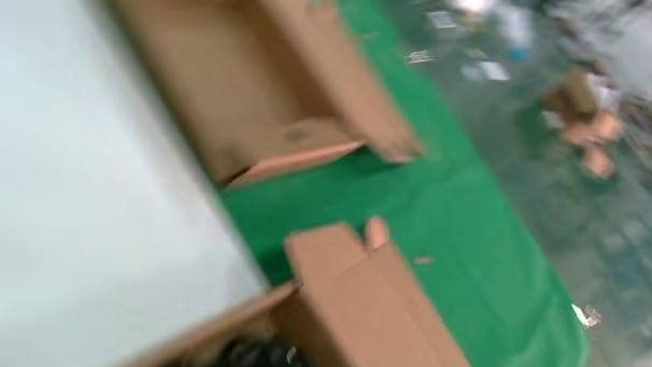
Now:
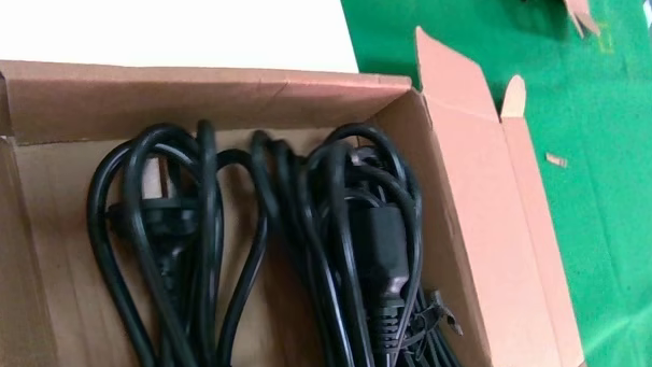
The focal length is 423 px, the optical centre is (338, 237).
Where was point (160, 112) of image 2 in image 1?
out of view
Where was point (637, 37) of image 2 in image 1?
[455, 136]
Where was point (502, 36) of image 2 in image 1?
[354, 185]
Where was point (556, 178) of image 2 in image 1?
[429, 274]
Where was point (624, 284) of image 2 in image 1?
[509, 330]
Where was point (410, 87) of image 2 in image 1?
[292, 290]
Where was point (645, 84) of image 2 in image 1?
[474, 170]
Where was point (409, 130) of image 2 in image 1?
[303, 313]
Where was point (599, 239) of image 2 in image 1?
[478, 304]
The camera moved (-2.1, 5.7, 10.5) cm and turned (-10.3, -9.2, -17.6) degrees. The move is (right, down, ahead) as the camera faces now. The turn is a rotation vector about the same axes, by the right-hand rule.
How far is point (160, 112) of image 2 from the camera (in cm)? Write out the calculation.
In image 1: out of view, so can't triangulate
Depth ~ 17.2 cm
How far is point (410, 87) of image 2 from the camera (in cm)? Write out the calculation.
In image 1: (292, 290)
Lens distortion: small
Without the rotation = (292, 290) rotated by (10.3, 9.2, 17.6) degrees = (357, 209)
Shift in y = 209 - 87 = 122 px
Pixels from centre = 209 - 237 = -28 px
Depth = (focal length * move down - pixels from centre * move ahead) / shift = (423 * 5.7 - (-28) * 10.5) / 122 = (2411.1 - (-294)) / 122 = 2705.1 / 122 = 22.2 cm
